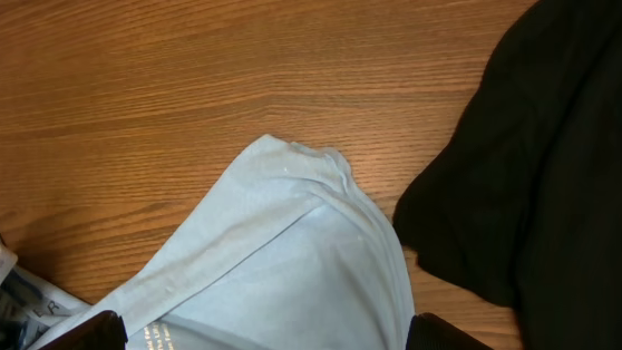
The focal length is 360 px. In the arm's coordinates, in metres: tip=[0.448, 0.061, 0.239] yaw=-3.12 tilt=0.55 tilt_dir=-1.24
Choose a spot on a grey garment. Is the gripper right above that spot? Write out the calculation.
Grey garment: pixel (270, 291)
Spot straight below the gripper: (315, 261)
Offset right in the picture ≈ -0.042 m
Offset up in the picture ≈ -0.029 m
Picture right, in the arm's axes = (cos(yaw), sin(yaw)) = (cos(-3.12), sin(-3.12)) = (-1.000, -0.022)
Picture up, in the arm's axes = (-sin(yaw), cos(yaw)) = (0.022, -1.000)
Move = offset right × picture right + offset up × picture up = -0.042 × (-1.000, -0.022) + (-0.029) × (0.022, -1.000) = (0.041, 0.030) m
Target = tip + move = (0.448, 0.061) + (0.041, 0.030) = (0.489, 0.091) m
Length of the move = √(0.041² + 0.030²) = 0.051 m
Lined up (within 0.02 m)? 0.051 ≥ 0.02, so no
